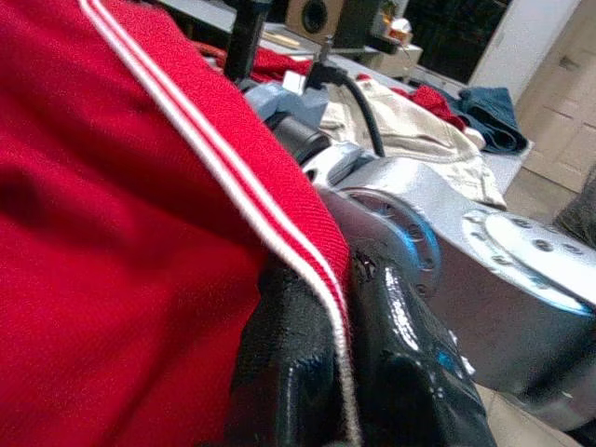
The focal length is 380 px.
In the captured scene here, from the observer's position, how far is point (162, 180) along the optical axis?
3.96 inches

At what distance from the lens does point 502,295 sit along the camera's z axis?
12.6 centimetres

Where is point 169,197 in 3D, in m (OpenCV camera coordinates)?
(-0.036, -0.007, 0.102)

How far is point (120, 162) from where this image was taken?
104mm

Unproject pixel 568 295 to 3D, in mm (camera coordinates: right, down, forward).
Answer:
(87, 24, 123)

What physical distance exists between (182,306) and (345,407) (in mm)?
50

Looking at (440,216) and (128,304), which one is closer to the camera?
(128,304)

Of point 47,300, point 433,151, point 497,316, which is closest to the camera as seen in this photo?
point 47,300

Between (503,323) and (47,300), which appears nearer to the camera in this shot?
(47,300)

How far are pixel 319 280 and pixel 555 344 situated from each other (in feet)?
0.350

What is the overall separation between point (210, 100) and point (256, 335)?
0.065 meters

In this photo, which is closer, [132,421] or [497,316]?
[132,421]

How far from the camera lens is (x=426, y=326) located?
64mm

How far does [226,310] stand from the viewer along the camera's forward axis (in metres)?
0.096

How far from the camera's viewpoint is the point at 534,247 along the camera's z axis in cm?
13.8

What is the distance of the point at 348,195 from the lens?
5.09 inches

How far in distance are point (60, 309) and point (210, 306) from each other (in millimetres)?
36

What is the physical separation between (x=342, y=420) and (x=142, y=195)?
0.077 m

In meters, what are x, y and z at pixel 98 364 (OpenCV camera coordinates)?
(-0.046, 0.032, 0.085)

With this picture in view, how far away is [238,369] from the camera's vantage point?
6.2 centimetres

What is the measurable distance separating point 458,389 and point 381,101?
0.655m

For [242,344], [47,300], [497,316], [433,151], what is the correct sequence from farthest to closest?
1. [433,151]
2. [497,316]
3. [47,300]
4. [242,344]

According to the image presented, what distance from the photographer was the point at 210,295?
97 mm
